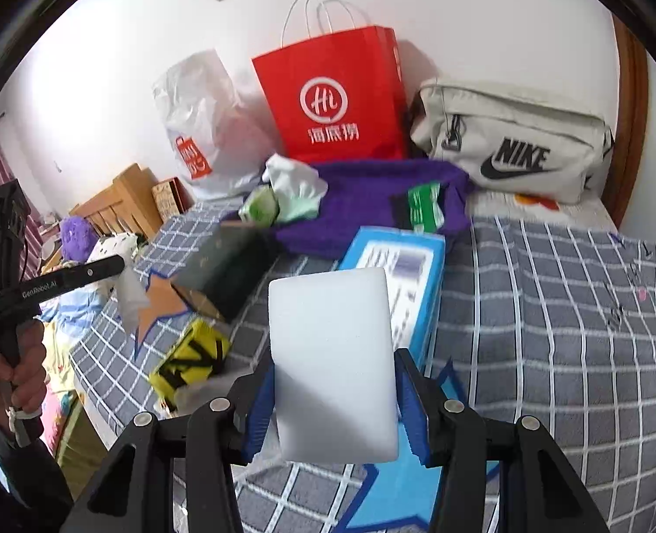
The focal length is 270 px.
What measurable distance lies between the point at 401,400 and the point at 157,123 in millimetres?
980

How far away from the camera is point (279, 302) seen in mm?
115

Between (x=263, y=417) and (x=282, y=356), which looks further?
(x=282, y=356)

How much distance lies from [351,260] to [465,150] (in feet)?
0.915

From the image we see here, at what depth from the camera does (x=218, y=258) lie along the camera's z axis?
29.8 centimetres

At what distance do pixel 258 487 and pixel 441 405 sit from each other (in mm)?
199

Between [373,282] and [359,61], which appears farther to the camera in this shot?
[359,61]

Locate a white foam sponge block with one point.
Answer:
(332, 364)

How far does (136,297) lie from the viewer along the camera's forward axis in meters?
0.192

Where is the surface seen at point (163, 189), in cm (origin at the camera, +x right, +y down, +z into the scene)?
(-61.3, -29.7, 83.8)

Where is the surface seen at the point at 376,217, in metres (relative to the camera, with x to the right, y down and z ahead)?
(0.068, -0.069, 0.372)

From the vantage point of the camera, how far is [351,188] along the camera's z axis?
449 mm

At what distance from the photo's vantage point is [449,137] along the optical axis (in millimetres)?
361

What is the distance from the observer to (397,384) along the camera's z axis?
0.311 feet

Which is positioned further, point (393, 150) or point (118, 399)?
point (393, 150)

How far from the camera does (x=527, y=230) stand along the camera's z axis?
0.956 feet

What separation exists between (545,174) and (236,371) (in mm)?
503

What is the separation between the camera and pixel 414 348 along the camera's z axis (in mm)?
174
